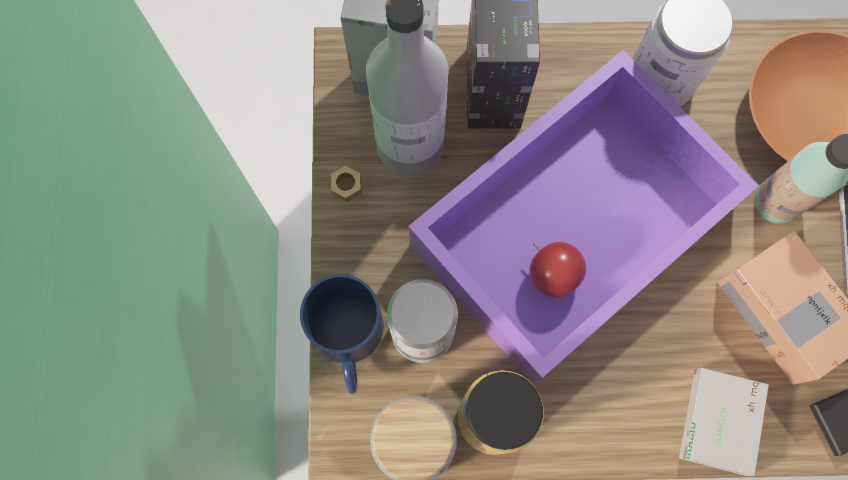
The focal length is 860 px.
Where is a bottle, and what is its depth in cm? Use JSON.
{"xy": [804, 180], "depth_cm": 84.1}
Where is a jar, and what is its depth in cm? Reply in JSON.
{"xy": [684, 44], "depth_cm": 85.1}
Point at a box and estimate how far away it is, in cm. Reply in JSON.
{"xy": [501, 62], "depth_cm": 81.5}
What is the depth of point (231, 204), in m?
1.444
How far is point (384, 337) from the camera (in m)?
0.918
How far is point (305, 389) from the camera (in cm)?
183.6
